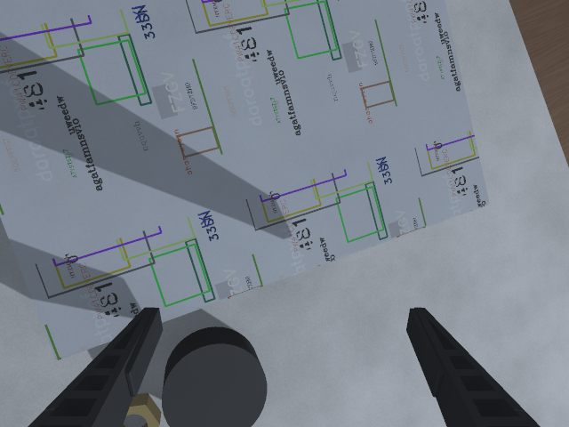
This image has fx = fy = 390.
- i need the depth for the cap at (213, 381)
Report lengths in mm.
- Close to 160 mm.
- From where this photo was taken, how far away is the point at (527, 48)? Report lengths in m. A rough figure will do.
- It's about 1.02 m away.
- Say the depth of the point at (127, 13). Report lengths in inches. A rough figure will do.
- Depth: 5 in.
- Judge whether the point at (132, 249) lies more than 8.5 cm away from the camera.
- Yes
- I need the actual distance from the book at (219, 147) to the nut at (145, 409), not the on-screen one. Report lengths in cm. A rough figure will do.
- Somewhere around 12 cm.
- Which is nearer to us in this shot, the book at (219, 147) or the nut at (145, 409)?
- The book is closer to the camera.
